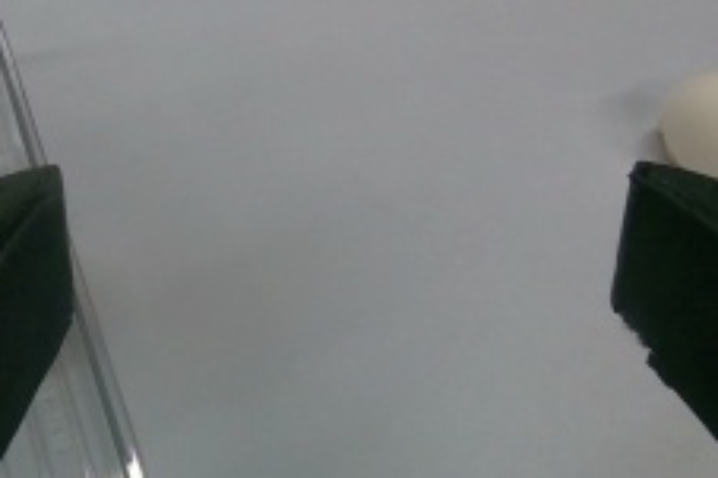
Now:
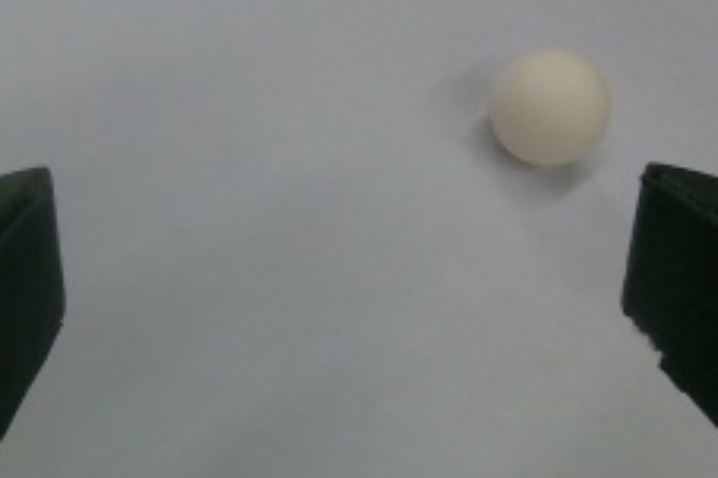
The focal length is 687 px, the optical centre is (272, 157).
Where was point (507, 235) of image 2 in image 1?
hidden
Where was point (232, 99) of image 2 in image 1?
[423, 98]
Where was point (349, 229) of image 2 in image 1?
[531, 217]
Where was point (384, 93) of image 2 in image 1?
[556, 102]
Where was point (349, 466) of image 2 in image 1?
[540, 415]
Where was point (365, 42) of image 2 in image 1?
[537, 57]
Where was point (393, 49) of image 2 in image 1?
[563, 64]
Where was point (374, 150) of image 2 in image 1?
[550, 151]
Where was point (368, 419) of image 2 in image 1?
[555, 378]
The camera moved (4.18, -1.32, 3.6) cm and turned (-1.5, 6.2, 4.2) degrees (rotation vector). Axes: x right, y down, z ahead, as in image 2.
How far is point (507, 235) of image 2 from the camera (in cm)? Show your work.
Match in image 1: hidden, so can't triangulate
Depth by eye ≈ 22.1 cm
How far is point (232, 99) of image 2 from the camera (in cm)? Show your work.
Match in image 1: (423, 98)
Lens distortion: small
With the camera's turn undone = (423, 98) rotated by (1.5, -6.2, -4.2) degrees = (342, 73)
Disparity in x = 342 - 232 = 110 px
Pixels from centre = 342 - 272 = 70 px
Depth = (focal length × move right - pixels from centre × move ahead) / disparity = (687 × 4.18 - 70 × 3.6) / 110 = (2871.66 - 252) / 110 = 2619.66 / 110 = 23.8 cm
